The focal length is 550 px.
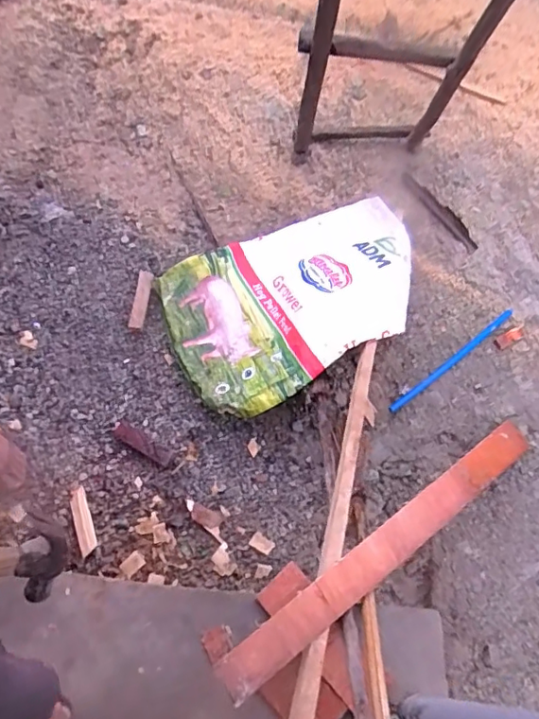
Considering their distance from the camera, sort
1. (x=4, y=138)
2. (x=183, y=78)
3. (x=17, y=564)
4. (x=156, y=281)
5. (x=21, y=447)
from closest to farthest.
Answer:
(x=17, y=564) < (x=21, y=447) < (x=156, y=281) < (x=4, y=138) < (x=183, y=78)

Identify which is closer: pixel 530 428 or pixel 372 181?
pixel 530 428

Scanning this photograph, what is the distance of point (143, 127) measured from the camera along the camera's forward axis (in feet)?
7.14

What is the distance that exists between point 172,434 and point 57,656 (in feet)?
2.37

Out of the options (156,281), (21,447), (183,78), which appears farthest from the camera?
(183,78)

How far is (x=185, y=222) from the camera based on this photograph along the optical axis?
2034 millimetres

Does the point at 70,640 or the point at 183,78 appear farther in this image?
the point at 183,78

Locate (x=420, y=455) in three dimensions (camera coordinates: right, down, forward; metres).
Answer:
(0.474, 0.301, 1.713)

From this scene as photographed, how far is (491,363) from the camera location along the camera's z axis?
5.951 ft

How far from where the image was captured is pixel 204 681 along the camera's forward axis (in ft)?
3.50

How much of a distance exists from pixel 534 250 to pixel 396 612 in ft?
4.73

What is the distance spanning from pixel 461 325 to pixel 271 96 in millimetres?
1196

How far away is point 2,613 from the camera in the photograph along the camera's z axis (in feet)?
3.67

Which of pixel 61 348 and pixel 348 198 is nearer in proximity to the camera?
pixel 61 348

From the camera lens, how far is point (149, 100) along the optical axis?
2.20 meters

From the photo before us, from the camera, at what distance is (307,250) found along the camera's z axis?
1891mm

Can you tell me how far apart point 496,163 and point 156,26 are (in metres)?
1.53

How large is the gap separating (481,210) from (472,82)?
26.41 inches

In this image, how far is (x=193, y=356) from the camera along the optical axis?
1732 mm

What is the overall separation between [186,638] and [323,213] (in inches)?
57.36

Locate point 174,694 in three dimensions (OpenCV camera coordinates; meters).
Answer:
(-0.184, 0.649, 1.056)

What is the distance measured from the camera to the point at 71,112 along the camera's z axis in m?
2.09

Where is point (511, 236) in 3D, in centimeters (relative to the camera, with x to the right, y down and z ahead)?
(89.1, -45.2, 201.2)
